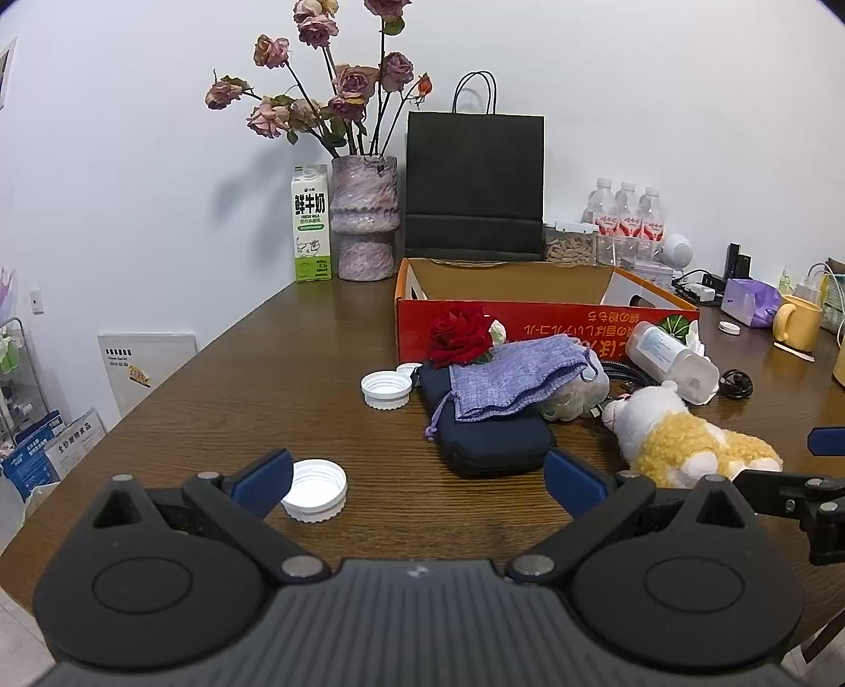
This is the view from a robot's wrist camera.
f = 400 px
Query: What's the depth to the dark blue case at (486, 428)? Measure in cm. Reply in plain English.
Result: The distance between the lens and the dark blue case at (486, 428) is 24.2 centimetres.
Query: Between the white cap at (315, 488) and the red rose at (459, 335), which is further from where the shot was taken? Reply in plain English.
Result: Of the two, the red rose at (459, 335) and the white cap at (315, 488), the farther is the red rose.
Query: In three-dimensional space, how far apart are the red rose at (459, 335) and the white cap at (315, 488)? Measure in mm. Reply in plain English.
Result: In the real scene, the red rose at (459, 335) and the white cap at (315, 488) are separated by 160 millimetres, point to point.
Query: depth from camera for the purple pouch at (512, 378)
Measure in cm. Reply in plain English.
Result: The purple pouch at (512, 378) lies at roughly 25.5 centimetres from the camera.
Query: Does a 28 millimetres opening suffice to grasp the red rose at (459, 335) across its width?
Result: No
